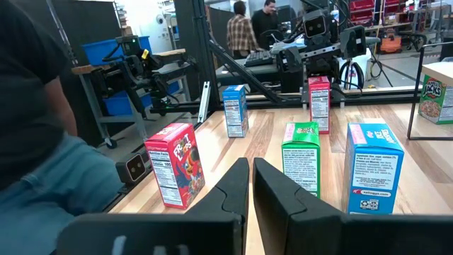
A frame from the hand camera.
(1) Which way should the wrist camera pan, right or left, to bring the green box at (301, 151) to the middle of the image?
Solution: Right.
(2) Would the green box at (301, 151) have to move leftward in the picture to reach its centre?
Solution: Yes.
